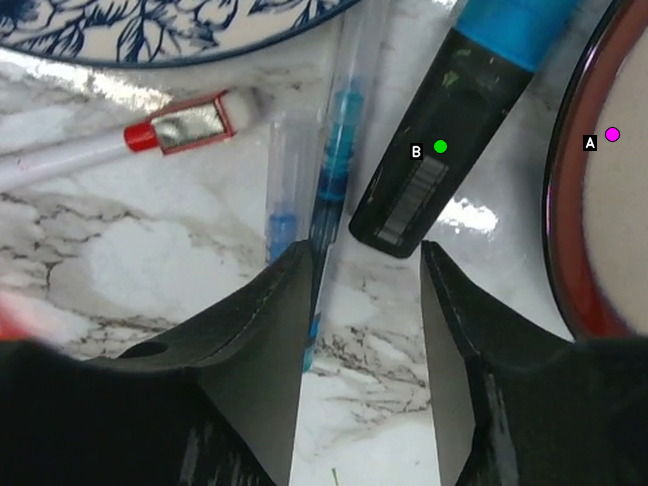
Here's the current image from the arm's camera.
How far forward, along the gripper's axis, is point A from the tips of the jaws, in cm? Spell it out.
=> three centimetres
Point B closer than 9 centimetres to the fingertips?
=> yes
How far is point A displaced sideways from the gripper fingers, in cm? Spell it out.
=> seven centimetres right
